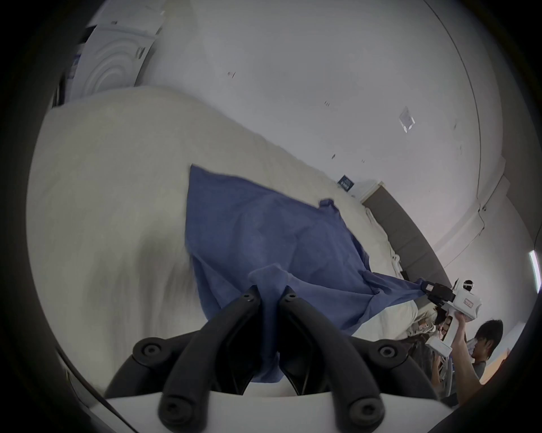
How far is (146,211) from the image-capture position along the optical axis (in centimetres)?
19.5

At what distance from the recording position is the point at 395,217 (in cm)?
108.0

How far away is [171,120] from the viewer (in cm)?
39.9

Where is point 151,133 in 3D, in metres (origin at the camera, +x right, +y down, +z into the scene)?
(-0.310, -0.217, 0.302)

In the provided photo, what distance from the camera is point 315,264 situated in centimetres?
33.4

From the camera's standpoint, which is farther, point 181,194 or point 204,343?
point 181,194

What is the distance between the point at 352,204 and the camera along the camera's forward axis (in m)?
1.107

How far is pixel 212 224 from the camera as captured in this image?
0.253 m

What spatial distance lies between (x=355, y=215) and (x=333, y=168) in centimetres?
52.7

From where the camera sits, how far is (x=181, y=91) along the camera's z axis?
28.37 inches

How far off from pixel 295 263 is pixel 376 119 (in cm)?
138.2

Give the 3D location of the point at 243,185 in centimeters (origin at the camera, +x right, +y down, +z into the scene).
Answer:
(-6.8, -7.8, 38.1)

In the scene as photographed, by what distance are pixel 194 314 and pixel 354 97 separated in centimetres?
141.5

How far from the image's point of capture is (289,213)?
1.329ft

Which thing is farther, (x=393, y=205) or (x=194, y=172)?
(x=393, y=205)

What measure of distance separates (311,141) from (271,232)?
103.2 centimetres

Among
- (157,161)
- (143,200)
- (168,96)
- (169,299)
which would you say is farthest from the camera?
(168,96)

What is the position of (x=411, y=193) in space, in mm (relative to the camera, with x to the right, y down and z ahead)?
(1805, -307, 1535)

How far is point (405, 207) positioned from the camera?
1722 millimetres

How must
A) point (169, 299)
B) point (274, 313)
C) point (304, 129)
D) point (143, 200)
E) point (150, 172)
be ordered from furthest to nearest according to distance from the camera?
point (304, 129) > point (150, 172) > point (143, 200) > point (169, 299) > point (274, 313)

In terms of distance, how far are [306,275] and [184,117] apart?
65.8 cm

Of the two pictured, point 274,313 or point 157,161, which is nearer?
point 274,313

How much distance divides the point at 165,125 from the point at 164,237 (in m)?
0.385
